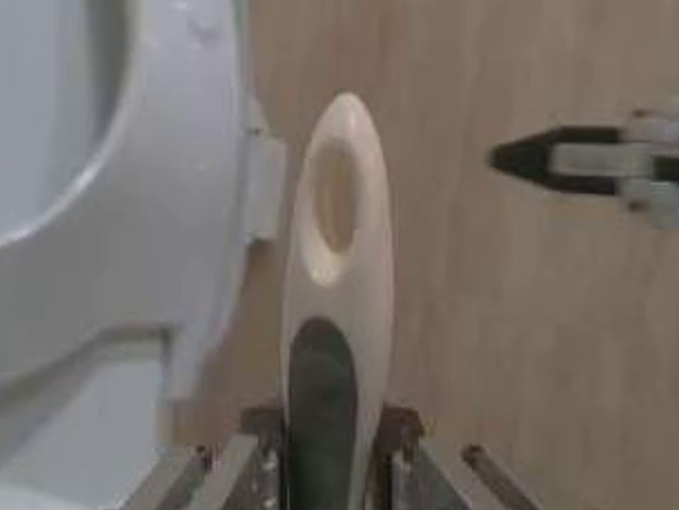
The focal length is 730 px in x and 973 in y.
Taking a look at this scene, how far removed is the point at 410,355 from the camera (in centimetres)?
74.7

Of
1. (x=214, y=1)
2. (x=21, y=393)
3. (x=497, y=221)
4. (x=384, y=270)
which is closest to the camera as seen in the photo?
(x=384, y=270)

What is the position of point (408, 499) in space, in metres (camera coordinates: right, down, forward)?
(0.015, 0.040, 0.163)

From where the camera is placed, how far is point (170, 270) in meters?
0.450

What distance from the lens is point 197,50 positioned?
1.446 ft

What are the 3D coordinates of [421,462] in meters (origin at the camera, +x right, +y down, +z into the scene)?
(0.017, 0.033, 0.157)

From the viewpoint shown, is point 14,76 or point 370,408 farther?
point 14,76

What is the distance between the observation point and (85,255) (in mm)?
399

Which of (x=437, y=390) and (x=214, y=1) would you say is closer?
(x=214, y=1)

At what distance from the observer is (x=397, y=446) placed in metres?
0.168

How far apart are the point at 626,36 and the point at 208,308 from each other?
0.407m

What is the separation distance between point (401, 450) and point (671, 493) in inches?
20.63

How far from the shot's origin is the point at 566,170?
30.4 centimetres

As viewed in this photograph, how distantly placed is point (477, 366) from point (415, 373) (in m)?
0.070

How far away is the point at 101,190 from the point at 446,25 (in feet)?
1.459

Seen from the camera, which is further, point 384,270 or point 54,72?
point 54,72

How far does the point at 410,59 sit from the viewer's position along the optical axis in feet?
2.489

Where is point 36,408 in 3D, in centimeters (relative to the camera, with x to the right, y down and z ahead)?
(-17.7, 6.7, 41.8)

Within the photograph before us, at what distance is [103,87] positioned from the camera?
444mm

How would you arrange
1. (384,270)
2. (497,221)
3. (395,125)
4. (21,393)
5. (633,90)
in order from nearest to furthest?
1. (384,270)
2. (21,393)
3. (633,90)
4. (497,221)
5. (395,125)

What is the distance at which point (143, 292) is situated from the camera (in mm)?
440

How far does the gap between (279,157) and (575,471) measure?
14.67 inches

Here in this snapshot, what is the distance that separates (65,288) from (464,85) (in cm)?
45.1
